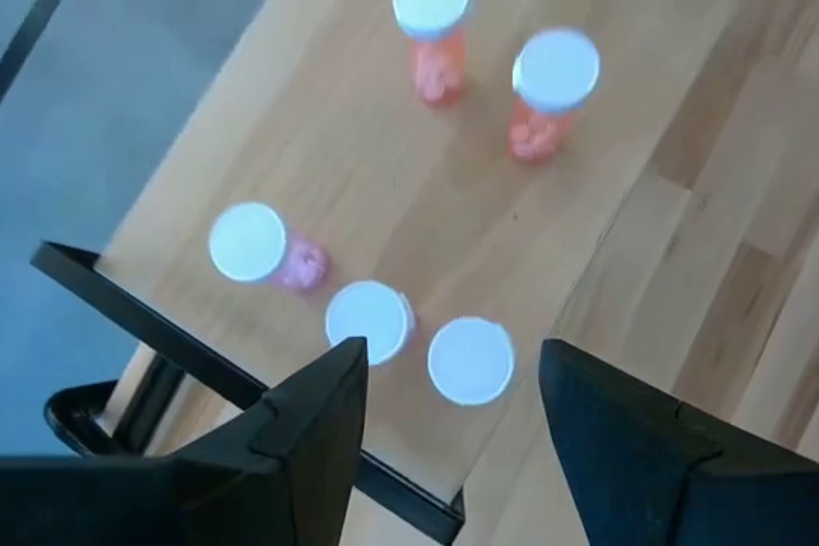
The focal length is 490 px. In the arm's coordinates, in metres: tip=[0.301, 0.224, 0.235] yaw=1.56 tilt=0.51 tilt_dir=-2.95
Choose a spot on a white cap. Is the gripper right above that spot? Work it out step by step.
White cap: at (470, 348)
Going straight down, the gripper lands at: (468, 359)
Gap right in the picture ≈ 0.001 m
Gap up in the picture ≈ 0.003 m
Picture right, in the arm's axes = (cos(yaw), sin(yaw)) = (cos(1.56), sin(1.56)) = (0.011, 1.000)
Picture up, in the arm's axes = (-sin(yaw), cos(yaw)) = (-1.000, 0.011)
Move = gap right × picture right + gap up × picture up = 0.001 × (0.011, 1.000) + 0.003 × (-1.000, 0.011) = (-0.003, 0.001) m
New position = tip + move = (0.301, 0.224) + (-0.003, 0.001) = (0.298, 0.225) m
Length of the move = √((-0.003)² + 0.001²) = 0.003 m
Lined up (within 0.02 m)? 0.003 < 0.02, so yes
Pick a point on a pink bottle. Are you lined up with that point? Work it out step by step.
Pink bottle: at (261, 252)
Going straight down, the gripper lands at: (468, 359)
Gap right in the picture ≈ -0.065 m
Gap up in the picture ≈ 0.034 m
Picture right, in the arm's axes = (cos(yaw), sin(yaw)) = (cos(1.56), sin(1.56)) = (0.011, 1.000)
Picture up, in the arm's axes = (-sin(yaw), cos(yaw)) = (-1.000, 0.011)
Move = gap right × picture right + gap up × picture up = -0.065 × (0.011, 1.000) + 0.034 × (-1.000, 0.011) = (-0.035, -0.065) m
New position = tip + move = (0.301, 0.224) + (-0.035, -0.065) = (0.266, 0.159) m
Length of the move = √((-0.035)² + (-0.065)²) = 0.074 m
Lined up (within 0.02 m)? 0.074 ≥ 0.02, so no
